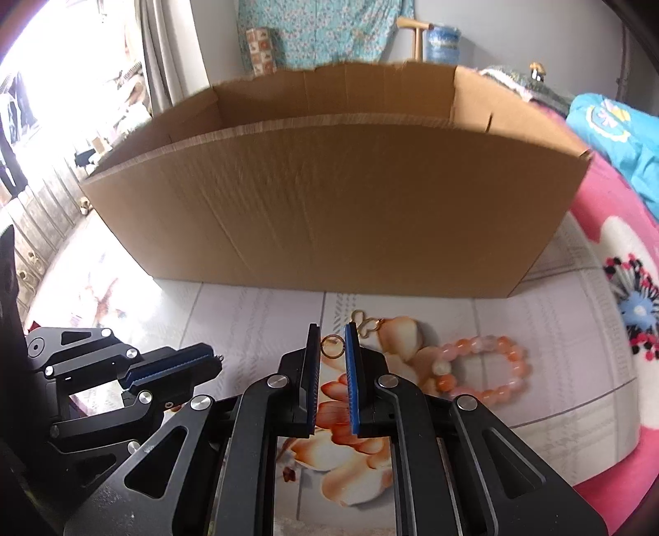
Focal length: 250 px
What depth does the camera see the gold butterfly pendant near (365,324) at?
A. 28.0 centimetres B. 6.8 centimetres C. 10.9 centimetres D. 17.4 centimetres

D

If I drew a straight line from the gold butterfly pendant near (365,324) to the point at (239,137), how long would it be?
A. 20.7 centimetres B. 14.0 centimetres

B

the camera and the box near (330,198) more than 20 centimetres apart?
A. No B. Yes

A

